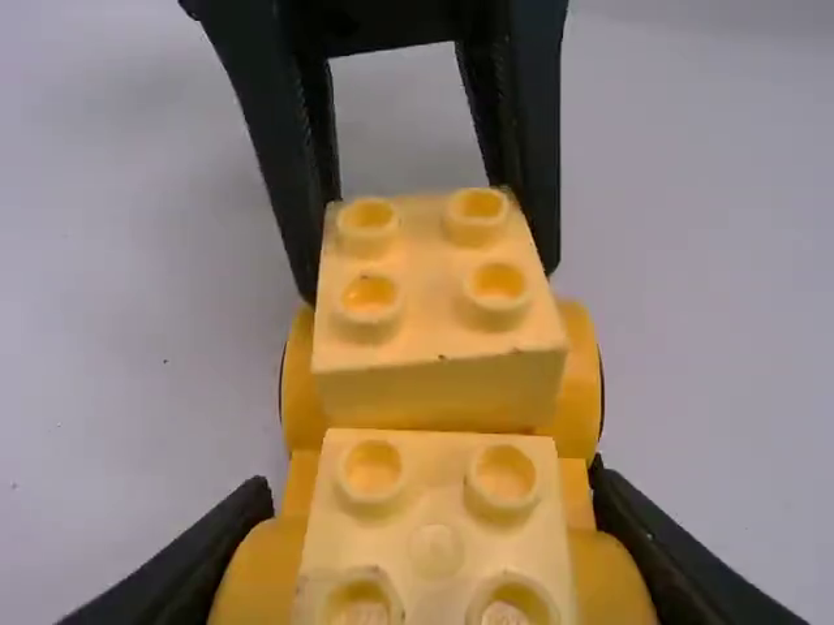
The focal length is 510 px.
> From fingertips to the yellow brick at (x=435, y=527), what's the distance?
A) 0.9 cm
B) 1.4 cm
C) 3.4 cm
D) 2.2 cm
C)
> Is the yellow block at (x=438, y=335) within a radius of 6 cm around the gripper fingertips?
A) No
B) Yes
B)
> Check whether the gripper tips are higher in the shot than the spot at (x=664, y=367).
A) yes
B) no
B)
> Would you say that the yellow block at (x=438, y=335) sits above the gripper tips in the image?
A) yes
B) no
A)
